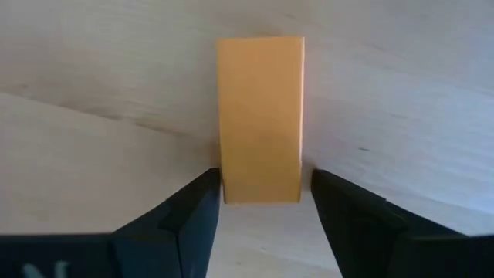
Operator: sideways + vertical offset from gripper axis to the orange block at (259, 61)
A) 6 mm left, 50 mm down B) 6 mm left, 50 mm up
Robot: B
